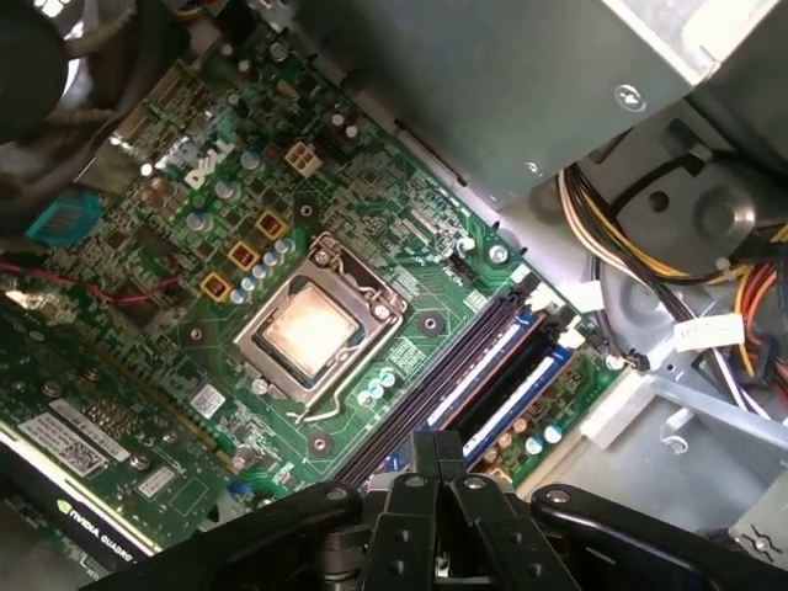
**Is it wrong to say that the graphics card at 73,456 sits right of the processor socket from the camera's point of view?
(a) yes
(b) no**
a

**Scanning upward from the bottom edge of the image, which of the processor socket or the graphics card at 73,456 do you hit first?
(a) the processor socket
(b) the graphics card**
b

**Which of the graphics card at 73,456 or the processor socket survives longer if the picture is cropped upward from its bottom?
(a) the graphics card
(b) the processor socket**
b

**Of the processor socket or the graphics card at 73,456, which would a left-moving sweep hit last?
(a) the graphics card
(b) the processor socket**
a

